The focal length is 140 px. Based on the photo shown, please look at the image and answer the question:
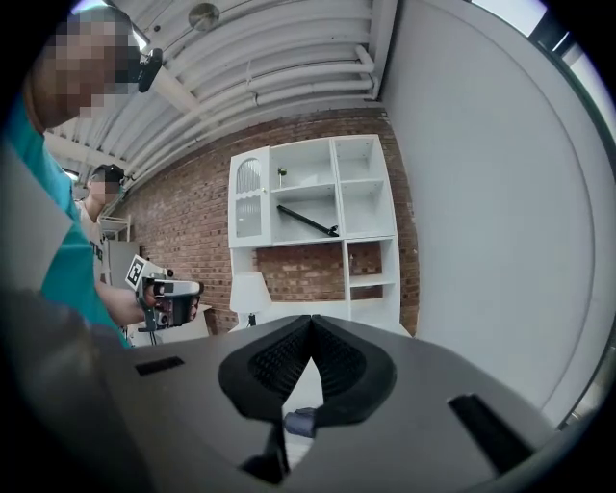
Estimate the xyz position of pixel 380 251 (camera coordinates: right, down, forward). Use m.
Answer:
(0.513, 0.041, 1.023)

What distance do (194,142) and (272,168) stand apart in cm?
128.5

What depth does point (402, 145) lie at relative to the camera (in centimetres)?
94.8

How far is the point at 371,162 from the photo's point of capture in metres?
0.90

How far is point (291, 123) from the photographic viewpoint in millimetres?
1148

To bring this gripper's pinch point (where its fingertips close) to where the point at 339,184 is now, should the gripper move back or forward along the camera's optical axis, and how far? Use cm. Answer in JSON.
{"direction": "forward", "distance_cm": 66.2}

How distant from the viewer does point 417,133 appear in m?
0.72

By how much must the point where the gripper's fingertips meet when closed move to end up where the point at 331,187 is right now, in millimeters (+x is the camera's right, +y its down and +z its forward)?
(126, -404, 720)

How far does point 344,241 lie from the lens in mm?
769

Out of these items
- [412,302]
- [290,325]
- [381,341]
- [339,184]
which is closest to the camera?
[381,341]

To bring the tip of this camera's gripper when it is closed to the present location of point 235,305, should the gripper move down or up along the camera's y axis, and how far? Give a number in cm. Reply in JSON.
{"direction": "down", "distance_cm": 23.4}

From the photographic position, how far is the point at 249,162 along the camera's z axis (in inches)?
33.18

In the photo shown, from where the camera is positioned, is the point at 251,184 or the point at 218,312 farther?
the point at 218,312

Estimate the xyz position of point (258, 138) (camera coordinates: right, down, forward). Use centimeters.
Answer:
(-52.1, -106.2, 119.3)

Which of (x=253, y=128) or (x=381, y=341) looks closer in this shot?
(x=381, y=341)

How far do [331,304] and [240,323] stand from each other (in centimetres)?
64.2

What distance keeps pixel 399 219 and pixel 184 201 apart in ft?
7.15

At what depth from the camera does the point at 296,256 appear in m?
1.12

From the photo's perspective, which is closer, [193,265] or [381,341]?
[381,341]

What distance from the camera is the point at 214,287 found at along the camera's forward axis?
123.2 centimetres

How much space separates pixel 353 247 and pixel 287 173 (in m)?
0.76

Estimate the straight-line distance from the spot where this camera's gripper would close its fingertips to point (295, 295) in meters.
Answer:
1.07

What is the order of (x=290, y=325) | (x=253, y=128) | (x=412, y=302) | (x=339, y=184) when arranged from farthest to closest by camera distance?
1. (x=253, y=128)
2. (x=412, y=302)
3. (x=339, y=184)
4. (x=290, y=325)

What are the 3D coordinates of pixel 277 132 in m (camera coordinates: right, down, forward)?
(-0.323, -1.086, 1.165)

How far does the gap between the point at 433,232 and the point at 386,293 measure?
0.51 metres

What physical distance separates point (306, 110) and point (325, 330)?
1717mm

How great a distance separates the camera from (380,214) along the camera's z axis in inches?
34.08
